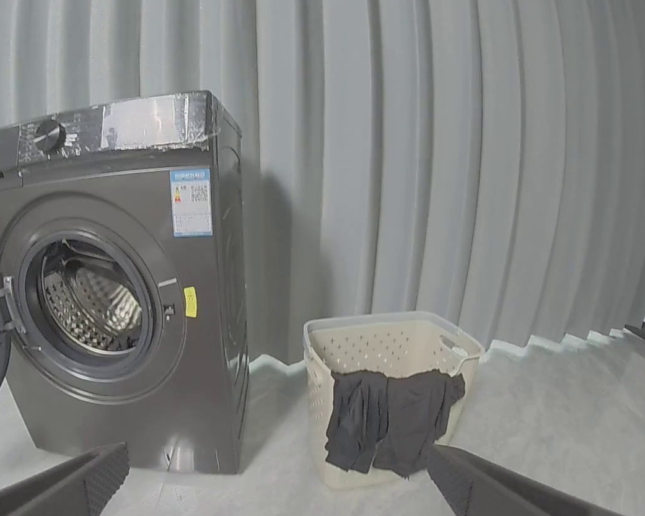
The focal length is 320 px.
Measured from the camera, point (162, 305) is 54.3 centimetres away.
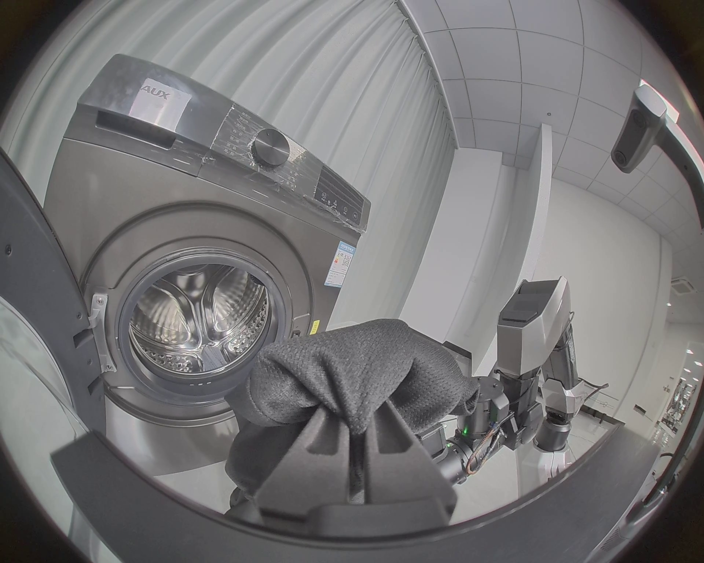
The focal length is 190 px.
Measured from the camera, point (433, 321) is 242.2 centimetres away.
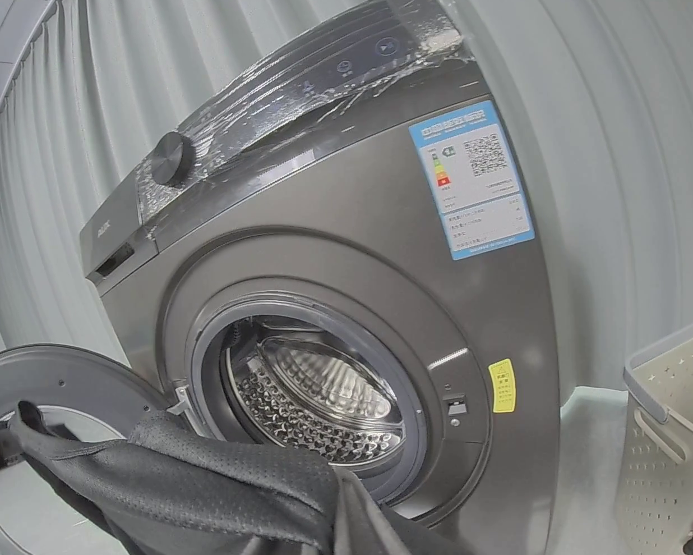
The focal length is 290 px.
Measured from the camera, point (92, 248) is 36.1 centimetres away.
